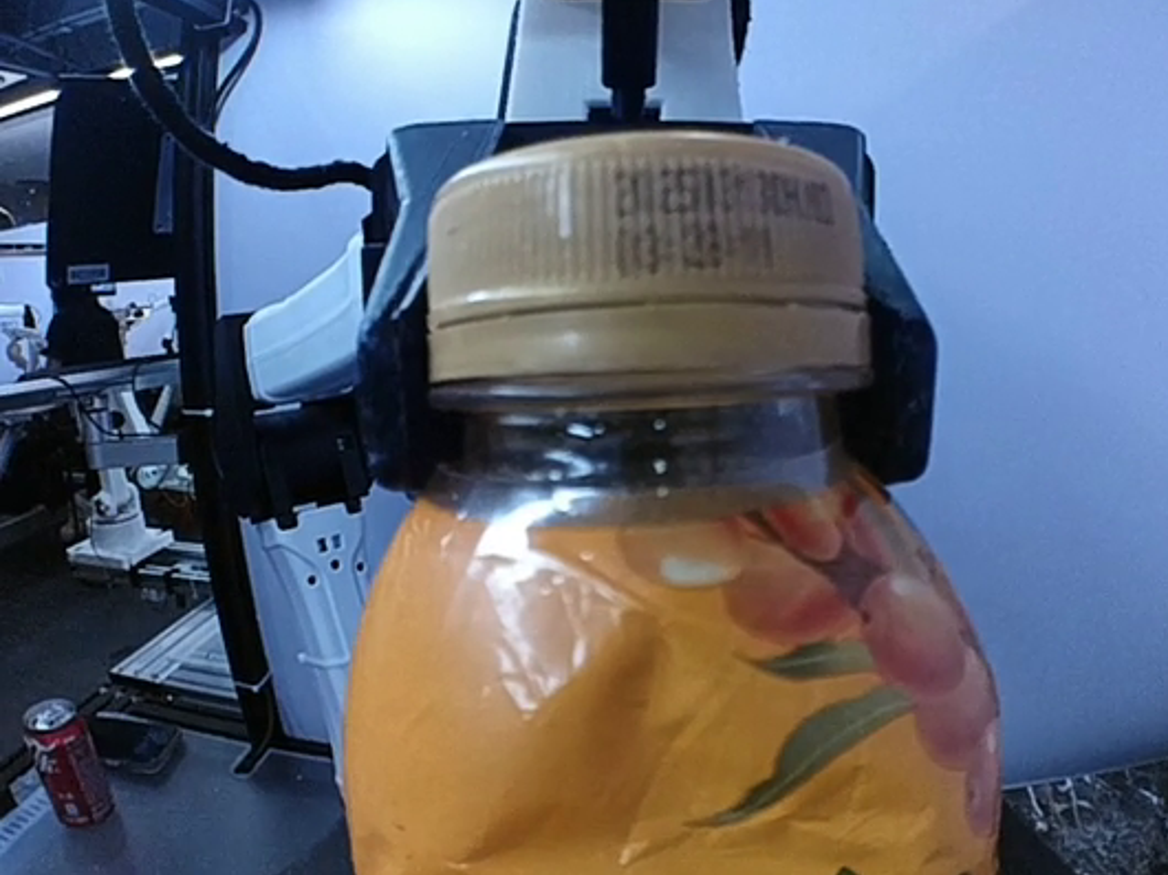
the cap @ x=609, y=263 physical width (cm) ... 2
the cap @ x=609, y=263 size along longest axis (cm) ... 4
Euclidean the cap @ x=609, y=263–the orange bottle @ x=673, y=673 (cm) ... 3
